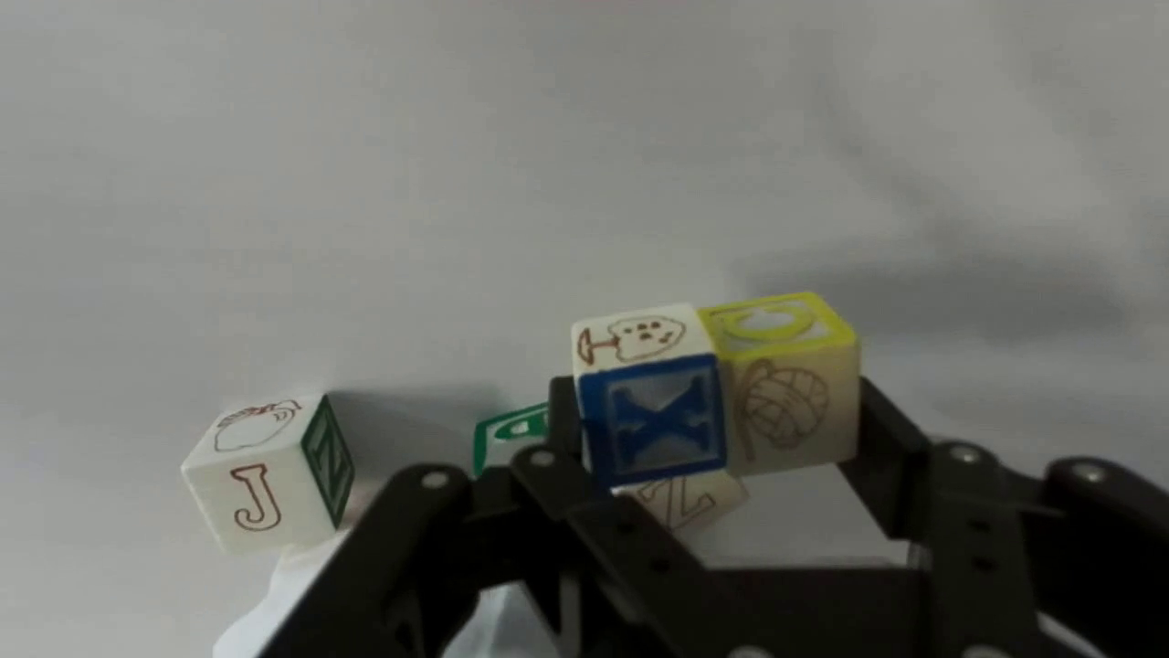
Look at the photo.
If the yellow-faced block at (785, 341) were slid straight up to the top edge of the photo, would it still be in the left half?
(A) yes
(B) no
(B)

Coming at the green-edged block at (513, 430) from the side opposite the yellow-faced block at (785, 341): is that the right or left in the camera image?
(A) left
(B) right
(A)

